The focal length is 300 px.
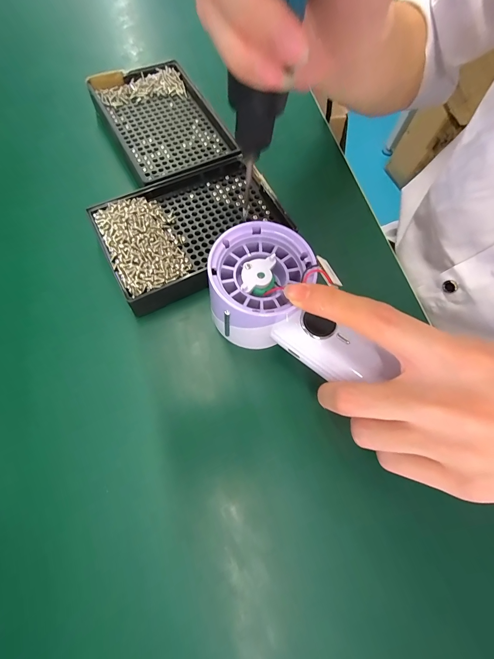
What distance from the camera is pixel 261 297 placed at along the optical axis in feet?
0.579

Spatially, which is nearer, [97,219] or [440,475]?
[440,475]

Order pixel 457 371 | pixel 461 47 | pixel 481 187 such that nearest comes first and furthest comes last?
pixel 457 371, pixel 481 187, pixel 461 47

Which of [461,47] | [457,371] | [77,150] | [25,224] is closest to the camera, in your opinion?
[457,371]

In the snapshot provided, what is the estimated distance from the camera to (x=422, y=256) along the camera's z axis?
0.945 ft

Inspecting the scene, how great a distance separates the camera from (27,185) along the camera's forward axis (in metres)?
0.450

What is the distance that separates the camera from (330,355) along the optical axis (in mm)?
174

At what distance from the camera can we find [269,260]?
185 mm

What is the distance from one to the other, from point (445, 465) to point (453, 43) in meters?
0.324

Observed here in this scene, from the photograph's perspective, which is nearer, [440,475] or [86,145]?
[440,475]

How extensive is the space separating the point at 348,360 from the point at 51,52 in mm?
677

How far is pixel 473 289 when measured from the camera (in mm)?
245

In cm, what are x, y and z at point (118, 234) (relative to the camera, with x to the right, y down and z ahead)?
(-9.1, -6.7, 21.2)

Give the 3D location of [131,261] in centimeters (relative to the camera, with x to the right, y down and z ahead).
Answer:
(-7.9, -4.6, 20.5)

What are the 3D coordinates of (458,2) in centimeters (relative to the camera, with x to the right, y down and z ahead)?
(15.7, -24.2, 22.3)

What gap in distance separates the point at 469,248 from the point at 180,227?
0.753 feet

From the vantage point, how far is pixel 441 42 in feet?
0.815

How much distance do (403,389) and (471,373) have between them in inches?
1.10

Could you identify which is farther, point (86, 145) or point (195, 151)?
point (86, 145)

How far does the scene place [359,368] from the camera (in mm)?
171

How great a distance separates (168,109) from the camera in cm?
28.1

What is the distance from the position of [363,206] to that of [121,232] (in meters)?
0.274

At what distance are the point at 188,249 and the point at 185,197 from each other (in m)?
0.050
